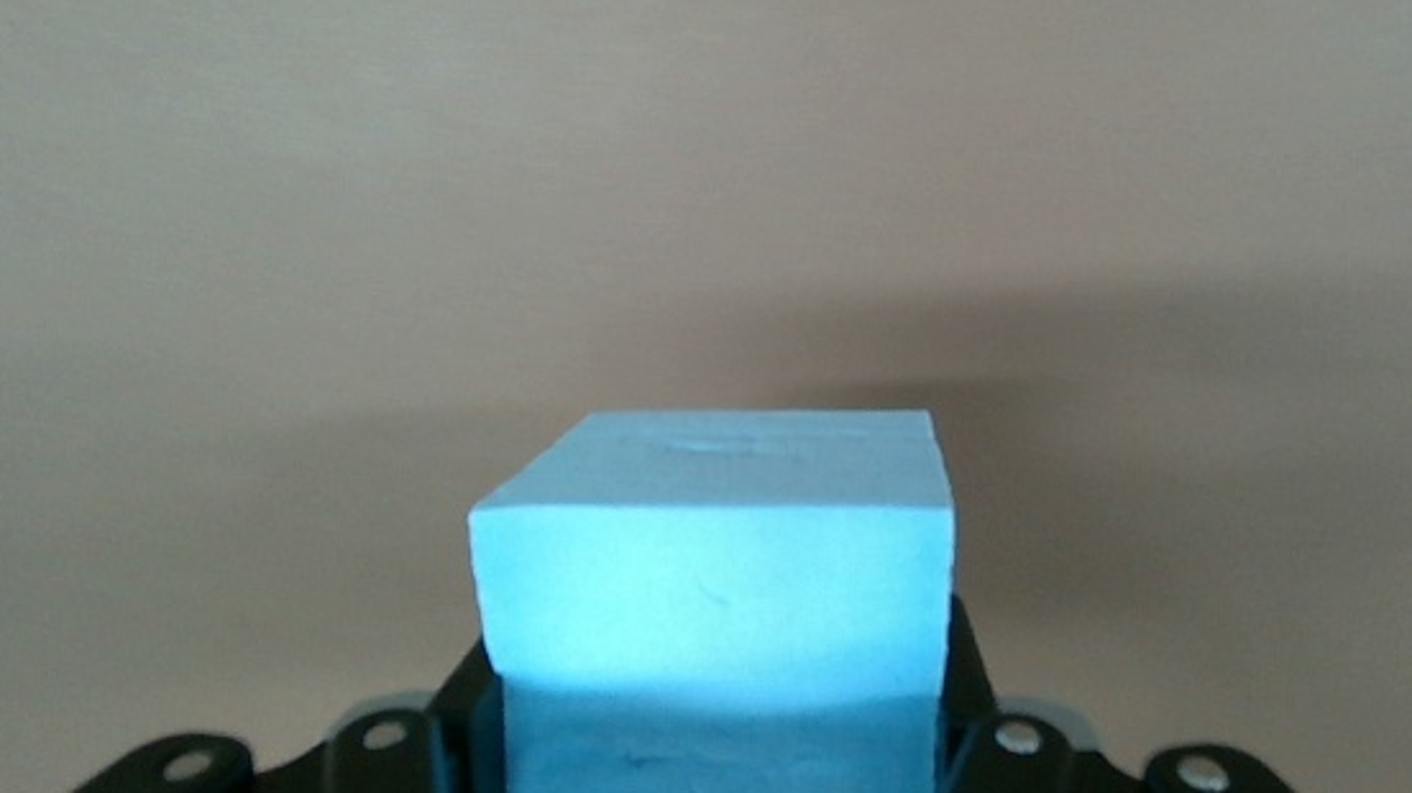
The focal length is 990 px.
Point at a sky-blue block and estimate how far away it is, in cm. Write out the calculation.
Location: (712, 589)
Endpoints: (489, 651), (945, 651)
Size in the image = 945 - 489 = 456 px
Physical size: about 5.9 cm
Depth = focal length * physical size / size in the image = 990 * 5.9 / 456 = 12.8 cm
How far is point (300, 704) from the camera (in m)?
0.31
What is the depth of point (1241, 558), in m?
0.31
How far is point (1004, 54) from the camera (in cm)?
29.0
